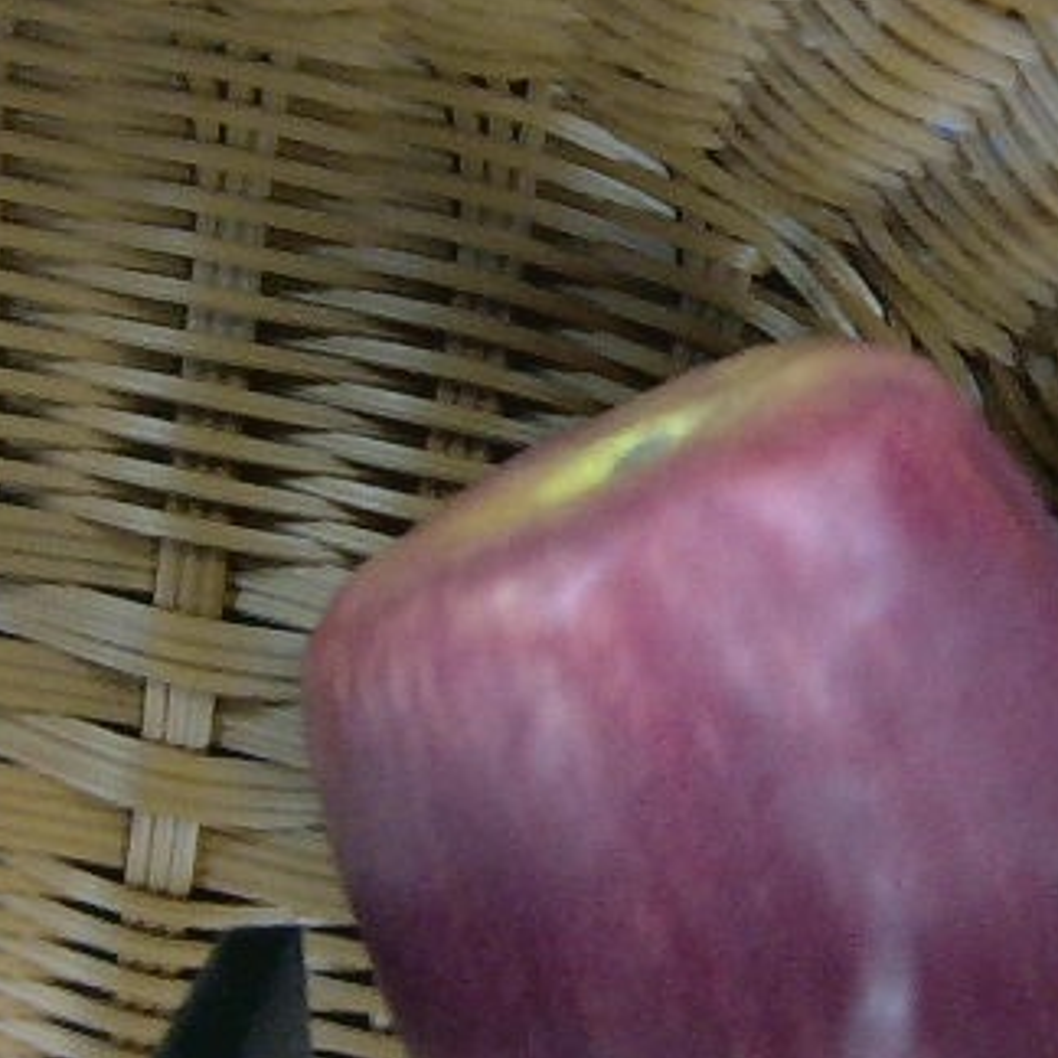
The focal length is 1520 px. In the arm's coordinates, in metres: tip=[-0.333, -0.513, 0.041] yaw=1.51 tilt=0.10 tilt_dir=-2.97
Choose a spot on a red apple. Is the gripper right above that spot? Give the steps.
Red apple: pixel (739, 772)
Spot straight below the gripper: (758, 951)
Error right in the image: about -0.003 m
Error up in the image: about 0.028 m
Image right, in the arm's axes = (cos(yaw), sin(yaw)) = (cos(1.51), sin(1.51)) = (0.061, 0.998)
Image up, in the arm's axes = (-sin(yaw), cos(yaw)) = (-0.998, 0.061)
Move = error right * image right + error up * image up = -0.003 * (0.061, 0.998) + 0.028 * (-0.998, 0.061) = (-0.028, -0.001) m
Target = tip + move = (-0.333, -0.513) + (-0.028, -0.001) = (-0.361, -0.514) m
Length of the move = sqrt((-0.028)^2 + (-0.001)^2) = 0.028 m
Lined up (within 0.02 m)? 0.028 >= 0.02, so no
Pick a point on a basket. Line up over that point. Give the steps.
Basket: pixel (200, 80)
Spot straight below the gripper: (758, 951)
Error right in the image: about -0.064 m
Error up in the image: about 0.098 m
Image right, in the arm's axes = (cos(yaw), sin(yaw)) = (cos(1.51), sin(1.51)) = (0.061, 0.998)
Image up, in the arm's axes = (-sin(yaw), cos(yaw)) = (-0.998, 0.061)
Move = error right * image right + error up * image up = -0.064 * (0.061, 0.998) + 0.098 * (-0.998, 0.061) = (-0.102, -0.058) m
Target = tip + move = (-0.333, -0.513) + (-0.102, -0.058) = (-0.435, -0.571) m
Length of the move = sqrt((-0.102)^2 + (-0.058)^2) = 0.117 m
Already lined up (within 0.02 m)? 0.117 >= 0.02, so no
